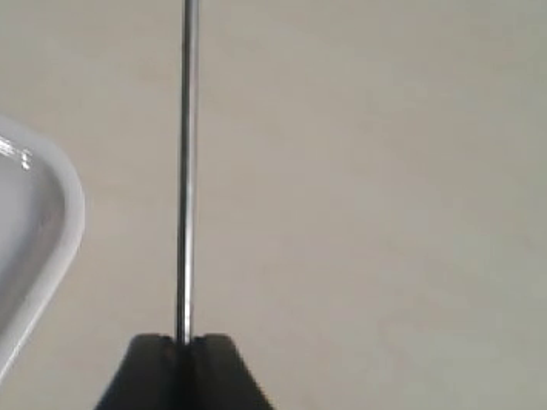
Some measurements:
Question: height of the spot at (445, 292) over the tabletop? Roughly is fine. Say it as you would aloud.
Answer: Zero centimetres

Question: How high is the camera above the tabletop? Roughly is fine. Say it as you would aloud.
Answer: Twenty-three centimetres

